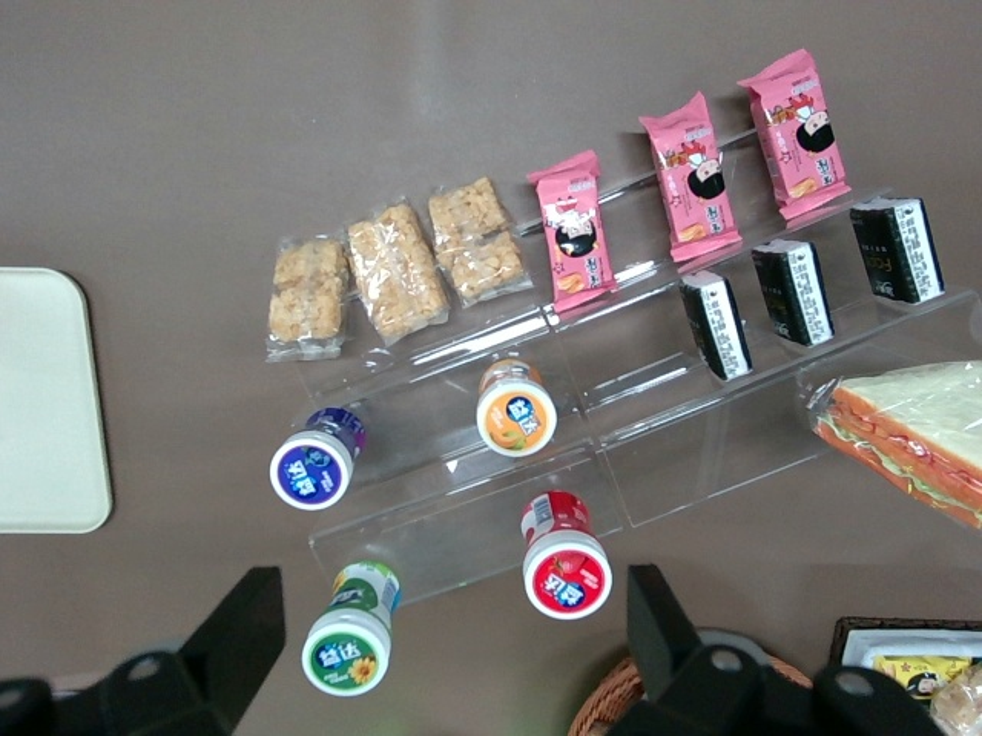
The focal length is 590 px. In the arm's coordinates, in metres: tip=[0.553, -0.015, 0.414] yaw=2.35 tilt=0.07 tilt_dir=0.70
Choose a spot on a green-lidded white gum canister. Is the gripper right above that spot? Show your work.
Green-lidded white gum canister: at (349, 643)
Going straight down, the gripper lands at: (491, 337)
Offset right in the picture: about -0.090 m
Offset up in the picture: about -0.162 m
Picture right, in the arm's axes = (cos(yaw), sin(yaw)) = (cos(2.35), sin(2.35)) = (-0.703, 0.711)
Picture up, in the arm's axes = (-sin(yaw), cos(yaw)) = (-0.711, -0.703)
Move = offset right * picture right + offset up * picture up = -0.090 * (-0.703, 0.711) + (-0.162) * (-0.711, -0.703) = (0.178, 0.050) m
Goal = tip + move = (0.553, -0.015) + (0.178, 0.050) = (0.731, 0.035) m
Length of the move = sqrt(0.178^2 + 0.050^2) = 0.185 m
Lined up (within 0.02 m)? 0.185 >= 0.02, so no
